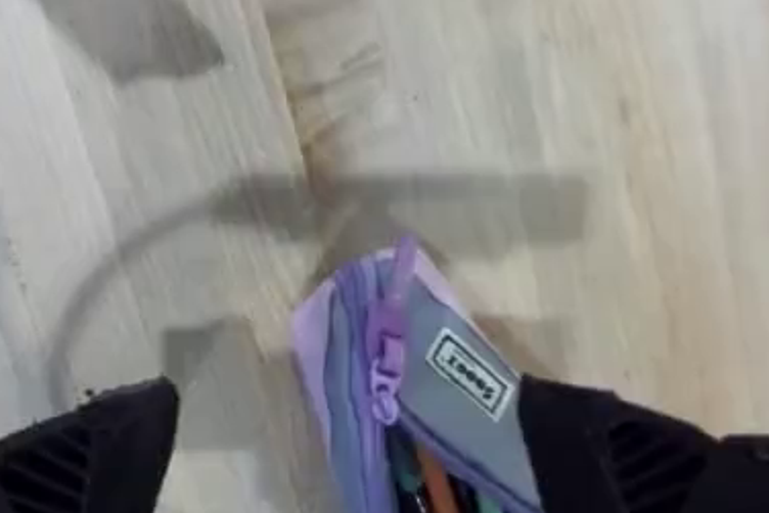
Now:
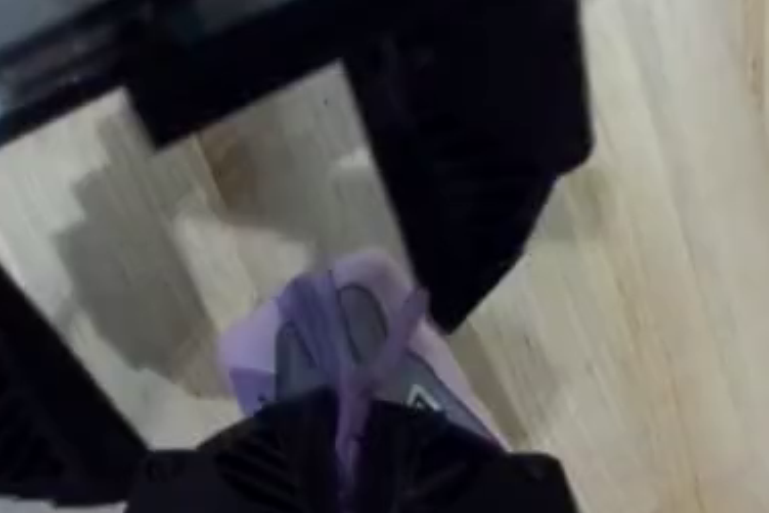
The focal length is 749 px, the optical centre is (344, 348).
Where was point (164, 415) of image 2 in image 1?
[227, 371]
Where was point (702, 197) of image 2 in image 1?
[750, 226]
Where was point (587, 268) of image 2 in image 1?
[637, 279]
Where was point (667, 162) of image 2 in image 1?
[722, 190]
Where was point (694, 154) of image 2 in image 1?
[747, 185]
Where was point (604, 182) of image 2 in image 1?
[662, 202]
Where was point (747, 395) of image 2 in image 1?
out of view
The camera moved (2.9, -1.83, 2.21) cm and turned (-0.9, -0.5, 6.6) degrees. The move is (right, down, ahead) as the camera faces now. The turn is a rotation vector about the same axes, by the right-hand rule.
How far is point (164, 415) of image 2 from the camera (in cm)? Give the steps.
Match in image 1: (227, 371)
Lens distortion: small
Without the rotation = (227, 371) rotated by (0.9, 0.5, -6.6) degrees = (236, 372)
Disparity in x = 236 - 164 = 72 px
Pixels from centre = 236 - 344 = -108 px
Depth = (focal length * move right - pixels from centre * move ahead) / disparity = (749 * 2.9 - (-108) * 2.21) / 72 = (2172.1 - (-238.68)) / 72 = 2410.78 / 72 = 33.5 cm
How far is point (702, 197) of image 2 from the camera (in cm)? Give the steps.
Match in image 1: (750, 226)
Lens distortion: small
Without the rotation = (750, 226) rotated by (0.9, 0.5, -6.6) degrees = (742, 167)
Disparity in x = 742 - 702 = 40 px
Pixels from centre = 742 - 344 = 398 px
Depth = (focal length * move right - pixels from centre * move ahead) / disparity = (749 * 2.9 - 398 * 2.21) / 40 = (2172.1 - 879.58) / 40 = 1292.52 / 40 = 32.3 cm
